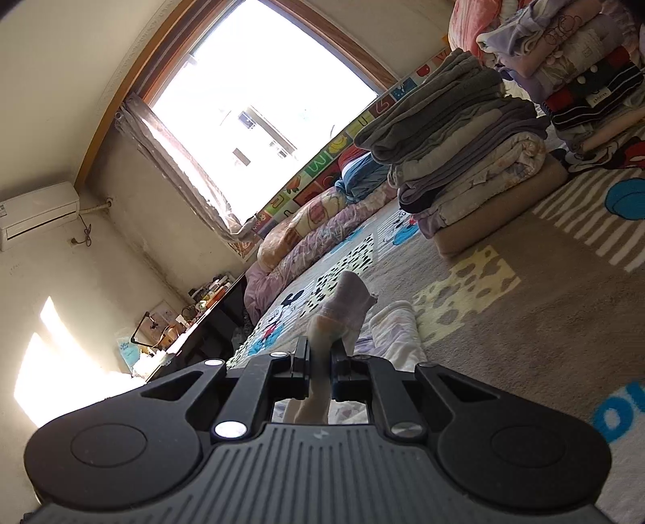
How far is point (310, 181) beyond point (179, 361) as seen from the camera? 0.30 meters.
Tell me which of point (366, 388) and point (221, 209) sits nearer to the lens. Point (366, 388).
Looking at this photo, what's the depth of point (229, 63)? 1.63 meters.
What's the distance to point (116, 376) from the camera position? 1.31 meters.
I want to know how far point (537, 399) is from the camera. 0.16 meters.
